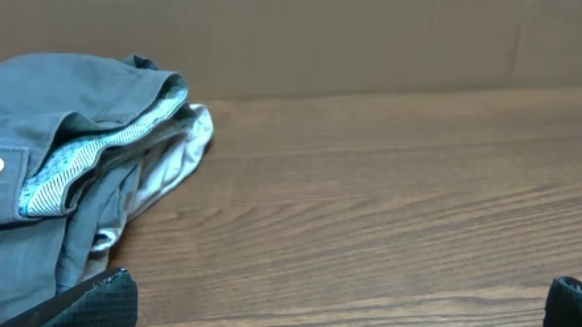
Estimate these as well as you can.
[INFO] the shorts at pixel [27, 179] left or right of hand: Left
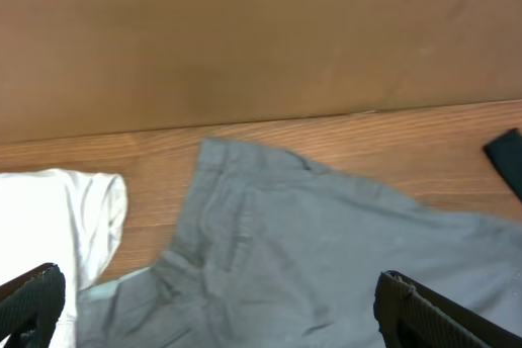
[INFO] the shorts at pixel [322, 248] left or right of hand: Right
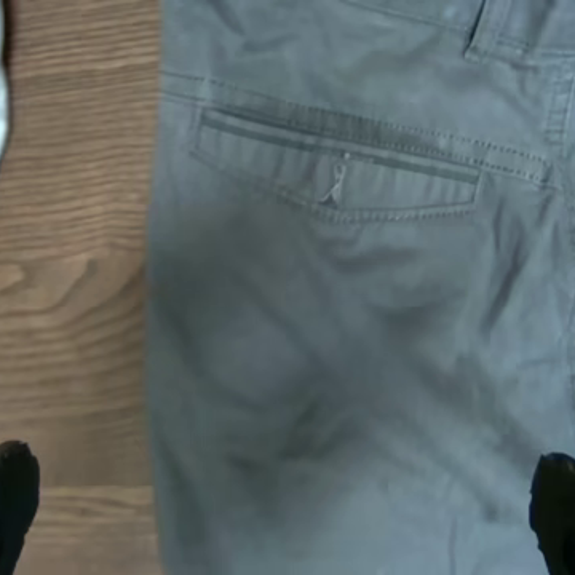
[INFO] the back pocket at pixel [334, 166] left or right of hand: Right
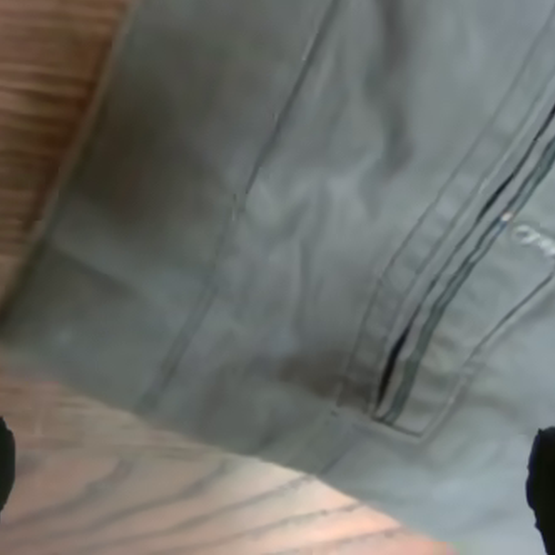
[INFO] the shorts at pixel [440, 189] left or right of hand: Right
